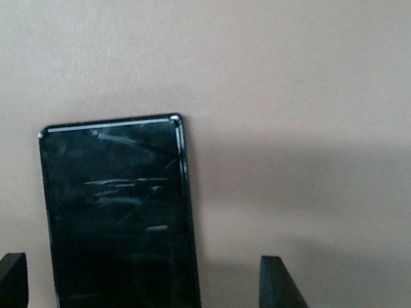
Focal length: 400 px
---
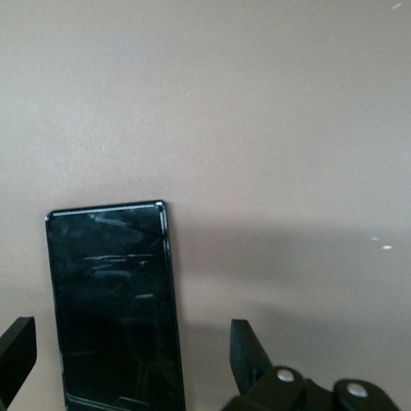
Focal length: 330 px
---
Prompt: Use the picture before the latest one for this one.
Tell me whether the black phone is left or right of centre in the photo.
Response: left

